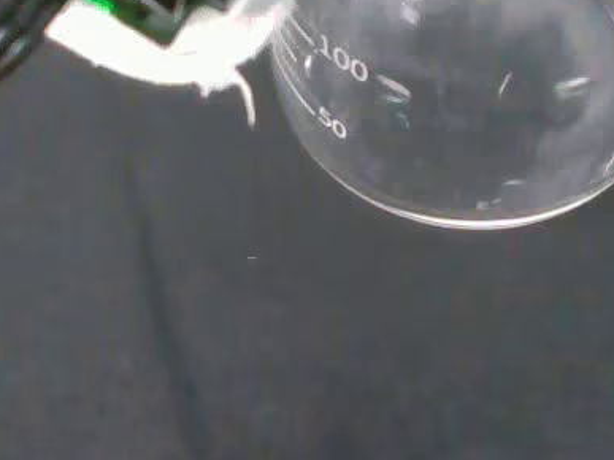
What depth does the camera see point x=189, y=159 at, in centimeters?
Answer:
About 27.2 centimeters.
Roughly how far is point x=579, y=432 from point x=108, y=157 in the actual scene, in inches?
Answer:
About 5.8 inches.
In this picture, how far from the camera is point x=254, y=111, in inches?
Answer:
About 11.0 inches.
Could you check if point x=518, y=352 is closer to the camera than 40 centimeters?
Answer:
Yes.
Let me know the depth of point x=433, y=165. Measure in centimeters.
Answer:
About 25.2 centimeters.
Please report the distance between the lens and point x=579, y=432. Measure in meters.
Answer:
About 0.212 meters.
